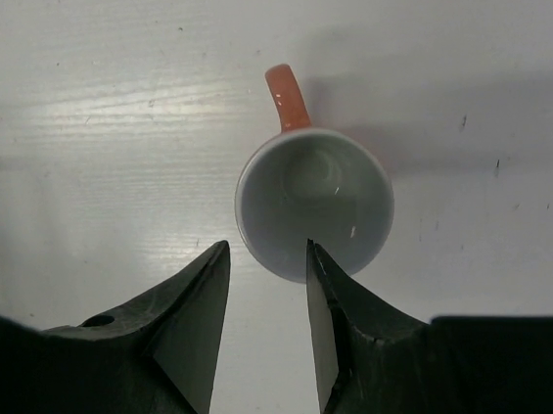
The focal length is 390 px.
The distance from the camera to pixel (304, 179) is 246 mm.
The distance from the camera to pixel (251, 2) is 226 mm.
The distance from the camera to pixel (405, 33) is 224 mm.
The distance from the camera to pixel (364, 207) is 178 mm.
